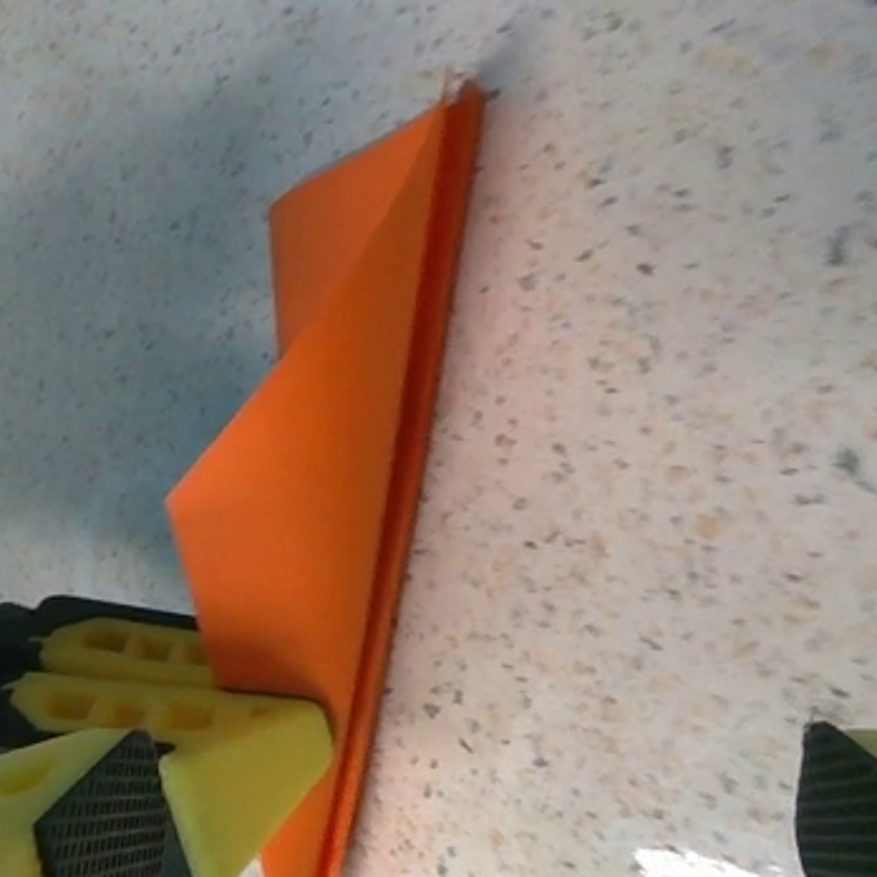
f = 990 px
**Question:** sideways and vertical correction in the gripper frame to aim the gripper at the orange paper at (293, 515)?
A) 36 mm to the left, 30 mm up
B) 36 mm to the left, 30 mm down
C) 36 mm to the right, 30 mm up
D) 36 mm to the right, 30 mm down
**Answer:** B)

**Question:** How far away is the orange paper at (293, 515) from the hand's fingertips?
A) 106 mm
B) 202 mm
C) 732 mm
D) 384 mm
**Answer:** A)

